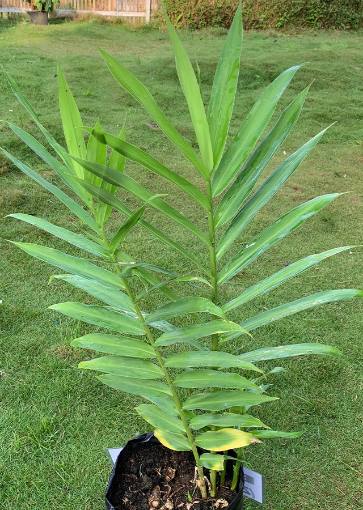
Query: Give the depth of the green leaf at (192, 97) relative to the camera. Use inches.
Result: ~39 in
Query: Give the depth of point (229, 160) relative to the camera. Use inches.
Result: ~44 in
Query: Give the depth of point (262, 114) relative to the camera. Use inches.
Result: ~43 in
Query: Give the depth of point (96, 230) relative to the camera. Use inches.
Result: ~44 in
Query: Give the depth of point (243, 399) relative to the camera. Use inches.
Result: ~47 in
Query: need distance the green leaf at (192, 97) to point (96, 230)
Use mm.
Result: ~282 mm
